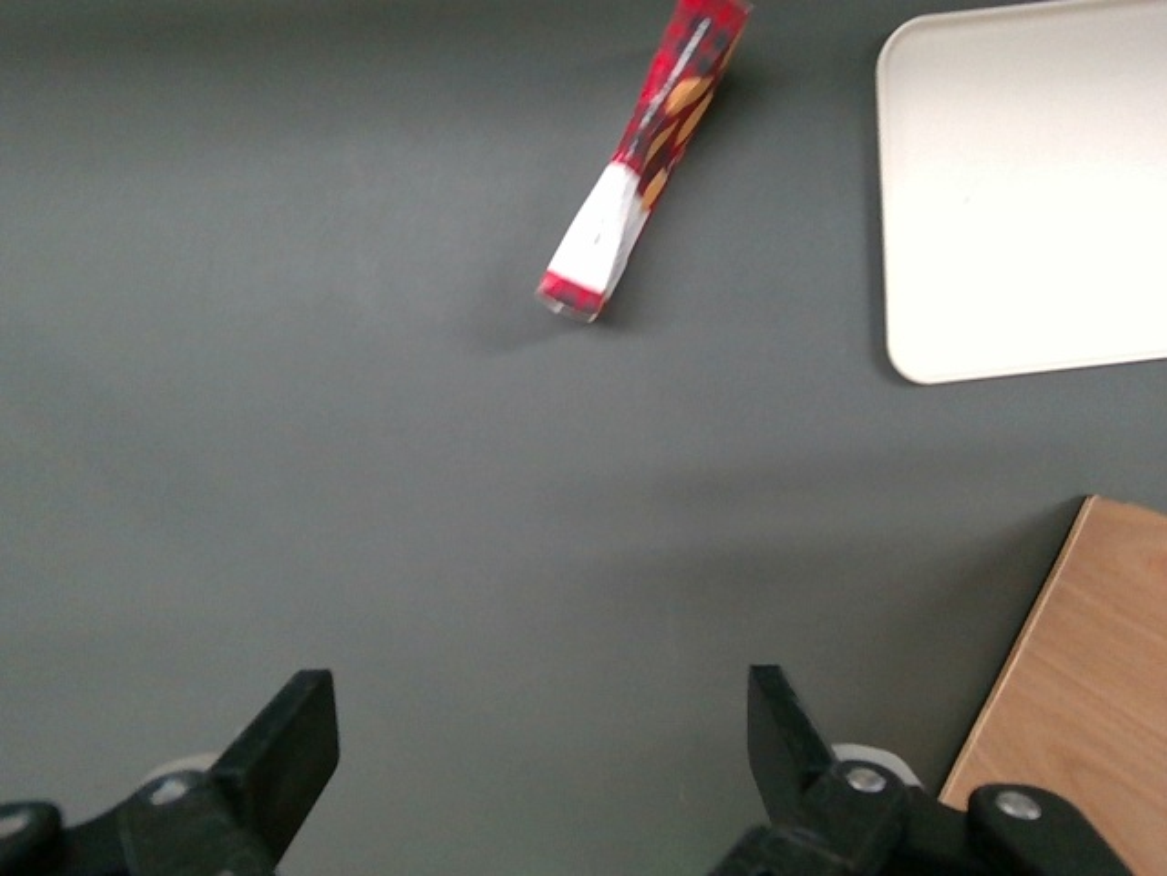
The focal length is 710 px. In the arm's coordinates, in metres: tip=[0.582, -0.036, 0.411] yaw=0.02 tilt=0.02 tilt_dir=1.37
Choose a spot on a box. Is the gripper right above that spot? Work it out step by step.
Box: pixel (644, 161)
Going straight down, the gripper lands at: (568, 439)
Gap right in the picture ~ 0.052 m
Gap up in the picture ~ 0.187 m
Picture right, in the arm's axes = (cos(yaw), sin(yaw)) = (cos(0.02), sin(0.02)) = (1.000, 0.020)
Picture up, in the arm's axes = (-sin(yaw), cos(yaw)) = (-0.020, 1.000)
Move = gap right * picture right + gap up * picture up = 0.052 * (1.000, 0.020) + 0.187 * (-0.020, 1.000) = (0.048, 0.188) m
Goal = tip + move = (0.582, -0.036) + (0.048, 0.188) = (0.630, 0.152) m
Distance to move = sqrt(0.048**2 + 0.188**2) = 0.194 m
Lined up (within 0.02 m)? 0.194 >= 0.02, so no
